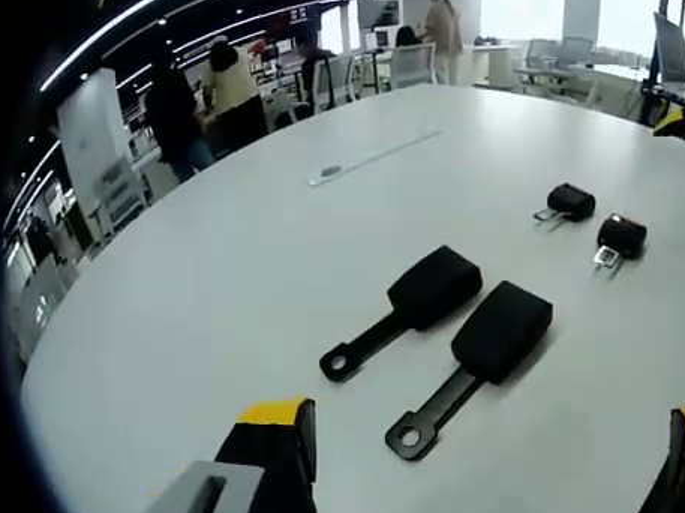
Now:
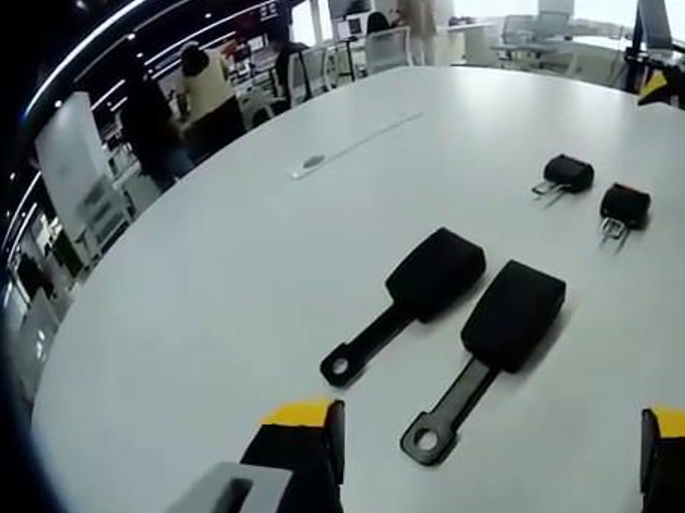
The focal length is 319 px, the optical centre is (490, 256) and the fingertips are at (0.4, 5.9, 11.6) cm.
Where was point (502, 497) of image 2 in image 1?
[477, 497]
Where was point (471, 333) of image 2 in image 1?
[460, 344]
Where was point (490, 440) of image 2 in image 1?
[472, 442]
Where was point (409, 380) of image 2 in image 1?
[401, 381]
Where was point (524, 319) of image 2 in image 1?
[511, 335]
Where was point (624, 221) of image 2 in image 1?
[619, 250]
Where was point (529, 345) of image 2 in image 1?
[515, 359]
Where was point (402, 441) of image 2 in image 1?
[387, 436]
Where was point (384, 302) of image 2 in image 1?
[385, 309]
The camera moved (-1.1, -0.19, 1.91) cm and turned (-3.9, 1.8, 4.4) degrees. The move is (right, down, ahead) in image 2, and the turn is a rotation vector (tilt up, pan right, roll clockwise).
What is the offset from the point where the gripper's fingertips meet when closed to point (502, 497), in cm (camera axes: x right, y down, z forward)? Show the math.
In image 1: (477, 497)
Lens distortion: large, but it mostly cancels out here
With the camera's turn undone = (477, 497) rotated by (3.9, -1.8, -4.4) degrees = (485, 465)
Shift in y = 465 - 497 = -32 px
Pixels from centre = 465 - 256 = 209 px
Depth = (focal length * move down - pixels from centre * move ahead) / shift = (319 * (-0.19) - 209 * 1.91) / (-32) = (-60.61 - 399.19) / (-32) = -459.8 / (-32) = 14.4 cm
Right of the camera: about 0.7 cm
Down from the camera: about 13.7 cm
From the fingertips = (right, down, depth) - fingertips = (0.7, 13.7, 14.4) - (0.4, 5.9, 11.6) = (0.3, 7.8, 2.8) cm
Between the fingers? no
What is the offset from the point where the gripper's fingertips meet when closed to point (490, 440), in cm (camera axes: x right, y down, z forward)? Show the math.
In image 1: (472, 442)
Lens distortion: too large to triangulate
Depth by eye: about 17.9 cm
Right of the camera: about 0.0 cm
Down from the camera: about 11.7 cm
From the fingertips = (right, down, depth) - fingertips = (0.0, 11.7, 17.9) - (0.4, 5.9, 11.6) = (-0.4, 5.8, 6.3) cm
Between the fingers? no
